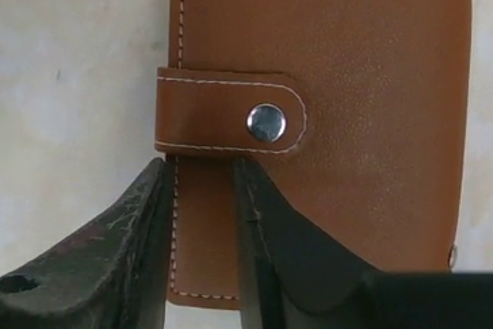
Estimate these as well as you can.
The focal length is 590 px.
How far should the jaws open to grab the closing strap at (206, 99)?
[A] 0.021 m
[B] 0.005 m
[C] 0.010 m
A
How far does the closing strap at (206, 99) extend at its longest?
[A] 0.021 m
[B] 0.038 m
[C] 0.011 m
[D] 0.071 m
B
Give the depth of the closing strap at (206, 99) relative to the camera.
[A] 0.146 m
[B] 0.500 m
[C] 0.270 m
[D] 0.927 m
A
